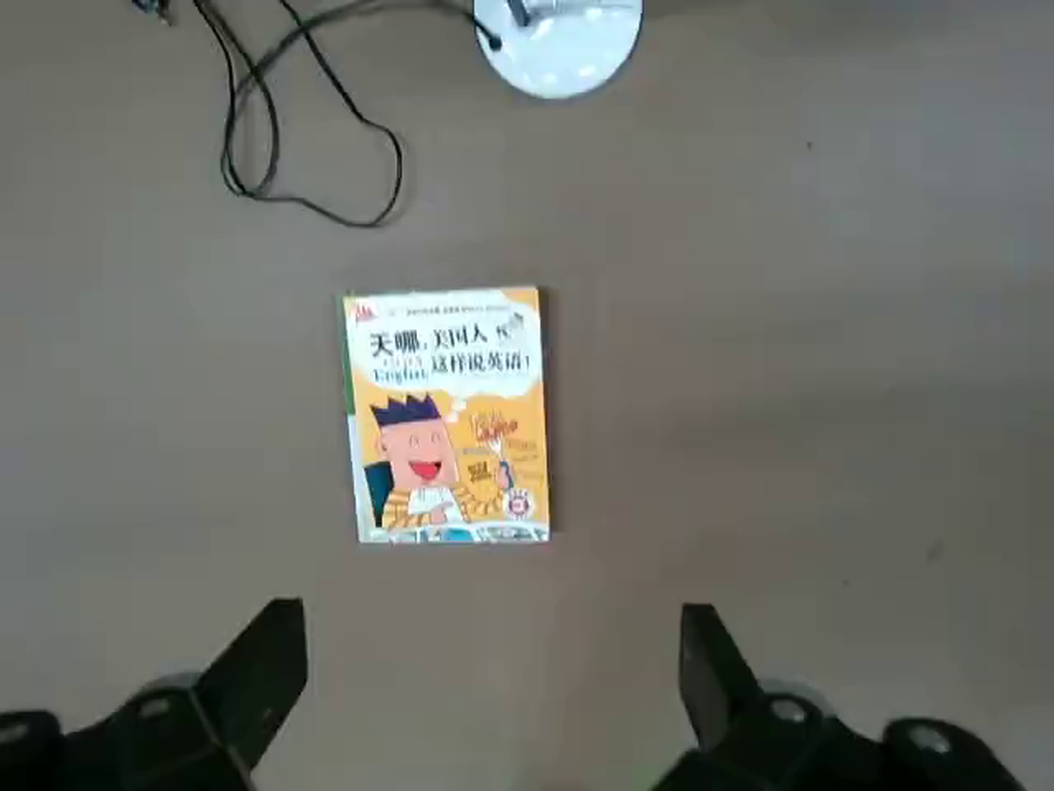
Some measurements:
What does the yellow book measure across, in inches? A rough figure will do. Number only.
7
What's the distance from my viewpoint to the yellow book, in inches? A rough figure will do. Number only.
23
